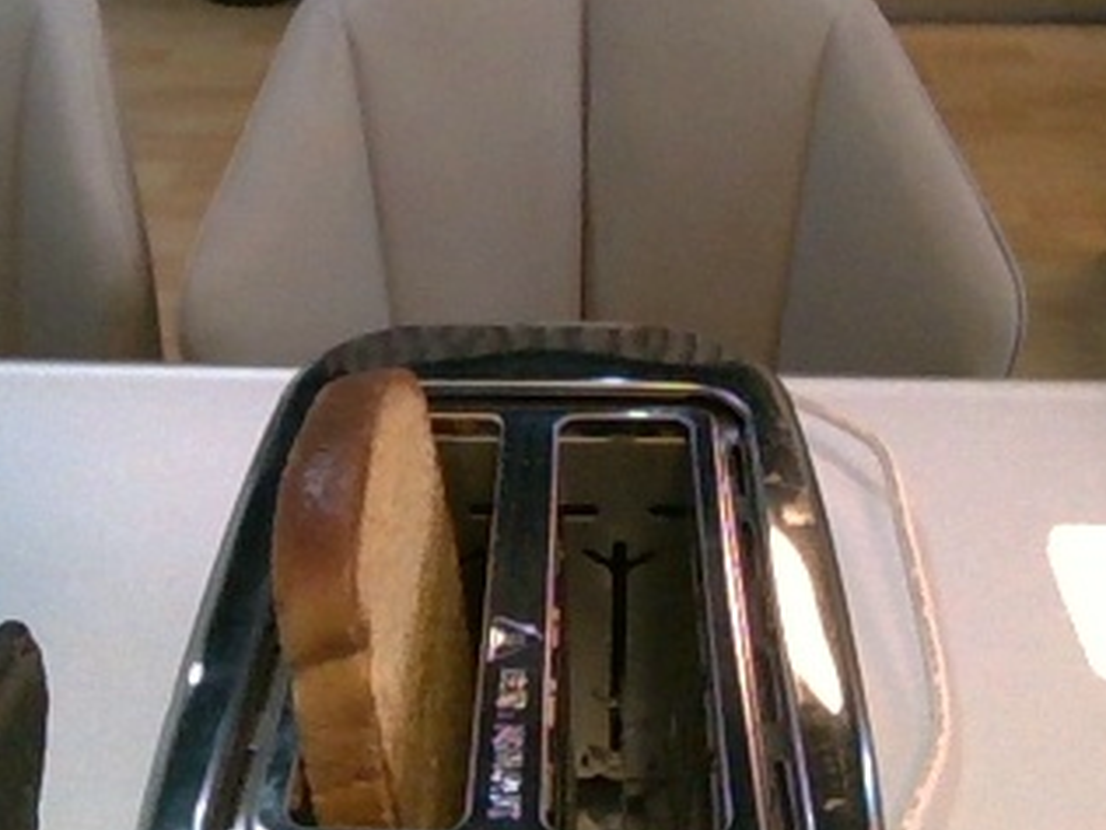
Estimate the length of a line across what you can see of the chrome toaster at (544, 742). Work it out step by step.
Actual size ≈ 15.3 cm
Edge pixels: (162, 742), (869, 742)
Apparent size = 869 - 162 = 707 px
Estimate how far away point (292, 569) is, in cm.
28.9
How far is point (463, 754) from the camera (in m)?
0.35
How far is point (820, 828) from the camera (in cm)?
27.9
